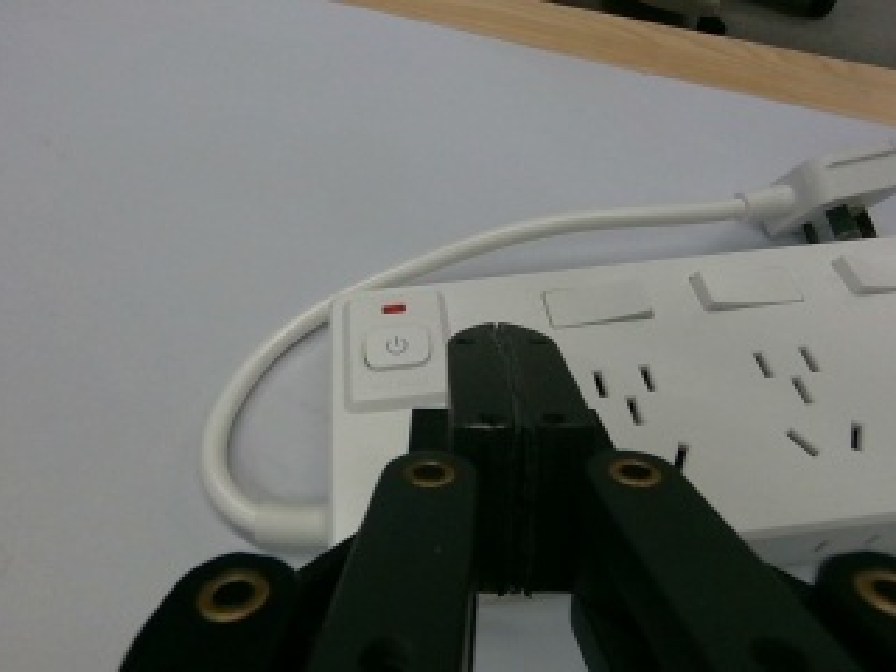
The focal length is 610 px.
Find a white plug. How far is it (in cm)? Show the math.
Location: (847, 177)
Edges: (819, 157), (833, 205)
Size in the image = √((833 - 819)² + (205 - 157)²) = 50 px
Actual size ≈ 1.6 cm
Distance from the camera = focal length × actual size / size in the image = 610 × 1.6 / 50 = 19.5 cm
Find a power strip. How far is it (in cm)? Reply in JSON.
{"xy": [819, 371], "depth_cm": 15.8}
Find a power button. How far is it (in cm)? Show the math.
Location: (399, 348)
Edges: (365, 347), (429, 347)
Size in the image = 429 - 365 = 64 px
Actual size ≈ 1.7 cm
Distance from the camera = focal length × actual size / size in the image = 610 × 1.7 / 64 = 16.2 cm
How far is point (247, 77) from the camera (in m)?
0.310
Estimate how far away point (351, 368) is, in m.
0.162
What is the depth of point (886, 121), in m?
0.306
